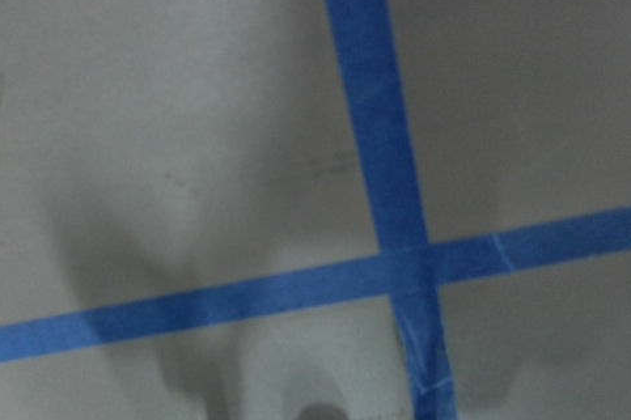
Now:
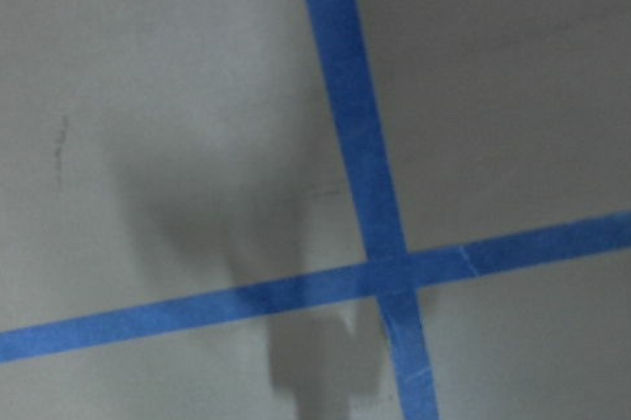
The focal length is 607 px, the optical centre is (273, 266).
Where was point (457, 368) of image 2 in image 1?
[483, 378]
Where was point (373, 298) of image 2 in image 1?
[386, 298]
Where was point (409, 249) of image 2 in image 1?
[430, 238]
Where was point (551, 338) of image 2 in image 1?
[598, 343]
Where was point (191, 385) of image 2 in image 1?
[168, 398]
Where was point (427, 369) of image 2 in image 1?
[447, 380]
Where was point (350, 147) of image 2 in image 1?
[361, 111]
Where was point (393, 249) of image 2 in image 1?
[411, 238]
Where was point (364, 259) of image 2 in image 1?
[376, 251]
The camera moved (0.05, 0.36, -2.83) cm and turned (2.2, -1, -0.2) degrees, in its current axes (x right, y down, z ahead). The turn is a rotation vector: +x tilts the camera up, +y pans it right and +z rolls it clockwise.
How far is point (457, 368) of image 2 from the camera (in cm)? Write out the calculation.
Match in image 1: (483, 378)
Lens distortion: small
Without the rotation = (483, 378) rotated by (-2.2, 1, 0.2) degrees = (496, 404)
Parallax in x = 496 - 457 = 39 px
Pixels from centre = 496 - 273 = 223 px
Depth = (focal length · move right - pixels from centre · move ahead) / parallax = (607 · 0.05 - 223 · (-2.83)) / 39 = (30.35 - (-631.09)) / 39 = 661.44 / 39 = 17.0 cm
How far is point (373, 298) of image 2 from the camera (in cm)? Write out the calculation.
Match in image 1: (386, 298)
Lens distortion: small
Without the rotation = (386, 298) rotated by (-2.2, 1, 0.2) degrees = (397, 322)
Parallax in x = 397 - 373 = 24 px
Pixels from centre = 397 - 273 = 124 px
Depth = (focal length · move right - pixels from centre · move ahead) / parallax = (607 · 0.05 - 124 · (-2.83)) / 24 = (30.35 - (-350.92)) / 24 = 381.27 / 24 = 15.9 cm
